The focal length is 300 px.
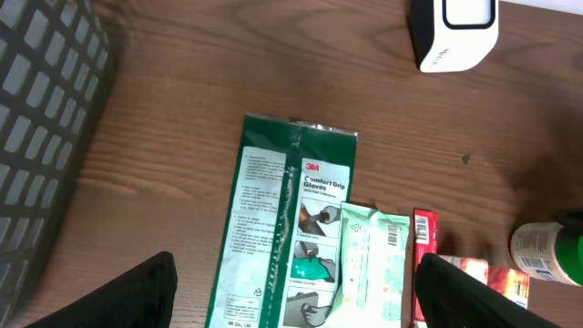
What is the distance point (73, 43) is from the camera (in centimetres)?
25.1

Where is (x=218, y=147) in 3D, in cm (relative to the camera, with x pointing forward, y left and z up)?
(34.9, 8.9, 2.0)

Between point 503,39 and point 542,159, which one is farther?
point 503,39

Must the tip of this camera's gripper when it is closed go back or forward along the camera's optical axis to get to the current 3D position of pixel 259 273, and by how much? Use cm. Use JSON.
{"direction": "forward", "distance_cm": 21.4}

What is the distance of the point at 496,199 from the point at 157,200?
416 mm

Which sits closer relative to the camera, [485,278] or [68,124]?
[68,124]

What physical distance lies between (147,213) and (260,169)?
0.133 metres

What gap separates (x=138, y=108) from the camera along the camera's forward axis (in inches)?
13.67

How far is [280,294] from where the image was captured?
30.7cm

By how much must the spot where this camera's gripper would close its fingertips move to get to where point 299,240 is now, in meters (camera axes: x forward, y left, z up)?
(0.227, -0.007, -0.050)

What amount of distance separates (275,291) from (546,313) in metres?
0.330

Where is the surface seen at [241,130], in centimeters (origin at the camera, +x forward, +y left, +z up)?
(35.7, 6.3, 4.0)

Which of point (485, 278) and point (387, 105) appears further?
point (387, 105)

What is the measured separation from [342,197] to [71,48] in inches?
11.74

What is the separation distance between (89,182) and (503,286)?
17.84 inches

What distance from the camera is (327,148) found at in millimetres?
361

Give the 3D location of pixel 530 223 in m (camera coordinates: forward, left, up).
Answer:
(0.365, -0.295, -0.074)

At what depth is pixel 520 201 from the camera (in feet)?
1.258

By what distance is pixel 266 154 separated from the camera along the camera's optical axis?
0.349m

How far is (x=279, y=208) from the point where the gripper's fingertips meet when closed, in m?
0.236

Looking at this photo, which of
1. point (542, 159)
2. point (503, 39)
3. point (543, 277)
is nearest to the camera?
point (543, 277)

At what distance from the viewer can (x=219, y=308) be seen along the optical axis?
301 mm

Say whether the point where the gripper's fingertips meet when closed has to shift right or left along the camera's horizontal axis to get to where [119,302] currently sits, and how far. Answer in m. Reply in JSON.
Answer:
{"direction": "left", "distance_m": 0.039}

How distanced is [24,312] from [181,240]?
156mm

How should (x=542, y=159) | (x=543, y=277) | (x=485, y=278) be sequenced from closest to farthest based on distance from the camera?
1. (x=485, y=278)
2. (x=543, y=277)
3. (x=542, y=159)

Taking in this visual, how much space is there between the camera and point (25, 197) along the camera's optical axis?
23.6 centimetres

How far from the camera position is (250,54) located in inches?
15.09
